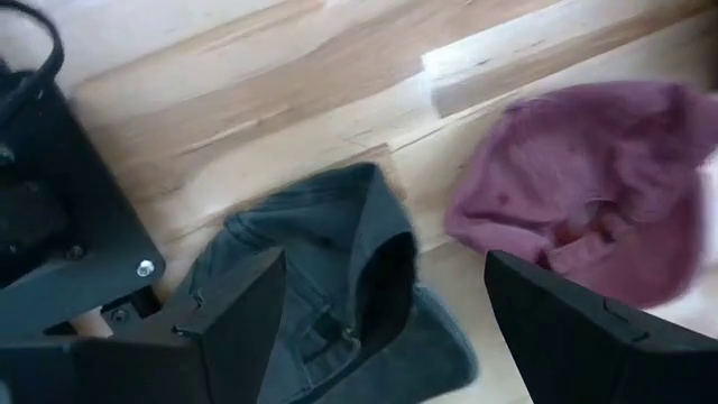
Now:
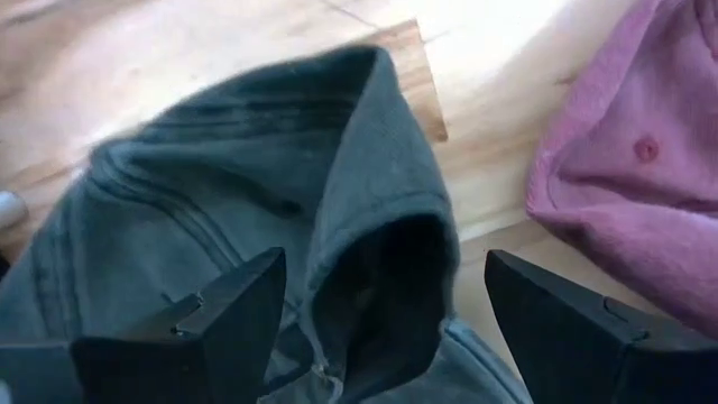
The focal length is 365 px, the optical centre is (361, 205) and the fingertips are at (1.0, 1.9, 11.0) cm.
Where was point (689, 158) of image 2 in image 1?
[522, 202]
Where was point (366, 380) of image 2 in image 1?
[374, 340]
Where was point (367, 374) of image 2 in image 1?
[374, 334]
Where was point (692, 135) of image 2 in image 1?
[522, 191]
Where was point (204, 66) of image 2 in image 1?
[279, 171]
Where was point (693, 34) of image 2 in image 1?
[514, 145]
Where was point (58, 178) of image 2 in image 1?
[197, 231]
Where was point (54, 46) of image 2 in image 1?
[202, 164]
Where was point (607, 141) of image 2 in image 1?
[483, 196]
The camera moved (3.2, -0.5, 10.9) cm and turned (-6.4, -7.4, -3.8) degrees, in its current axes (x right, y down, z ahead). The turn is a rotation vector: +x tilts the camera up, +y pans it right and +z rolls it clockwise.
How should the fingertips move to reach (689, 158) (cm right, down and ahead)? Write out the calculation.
In image 1: (522, 202)
Lens distortion: small
Corrected for the turn = (522, 202) rotated by (6.4, 7.4, 3.8) degrees = (584, 173)
Disparity in x = 584 - 689 = -105 px
Pixels from centre = 584 - 361 = 223 px
Depth = (focal length * move right - pixels from centre * move ahead) / disparity = (365 * 3.2 - 223 * 10.9) / (-105) = (1168 - 2430.7) / (-105) = -1262.7 / (-105) = 12.0 cm
Right of the camera = (x - centre x) * depth / focal length = (689 - 361) * 12.0 / 365 = 10.8 cm
Down from the camera = (y - centre y) * depth / focal length = (158 - 205) * 12.0 / 365 = -1.5 cm
Offset = (right, down, depth) - fingertips = (10.8, -1.5, 12.0) - (1.0, 1.9, 11.0) = (9.8, -3.4, 1.0) cm
Between the fingers? no
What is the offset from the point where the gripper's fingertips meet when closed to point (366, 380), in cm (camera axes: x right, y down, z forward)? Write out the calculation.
In image 1: (374, 340)
Lens distortion: small
Corrected for the turn = (374, 340) rotated by (6.4, 7.4, 3.8) degrees = (413, 299)
Disparity in y = 299 - 380 = -81 px
Pixels from centre = 299 - 205 = 94 px
Depth = (focal length * move down - pixels from centre * move ahead) / disparity = (365 * (-0.5) - 94 * 10.9) / (-81) = (-182.5 - 1024.6) / (-81) = -1207.1 / (-81) = 14.9 cm
Right of the camera = (x - centre x) * depth / focal length = (366 - 361) * 14.9 / 365 = 0.2 cm
Down from the camera = (y - centre y) * depth / focal length = (380 - 205) * 14.9 / 365 = 7.1 cm
Offset = (right, down, depth) - fingertips = (0.2, 7.1, 14.9) - (1.0, 1.9, 11.0) = (-0.8, 5.2, 3.9) cm
Between the fingers? no
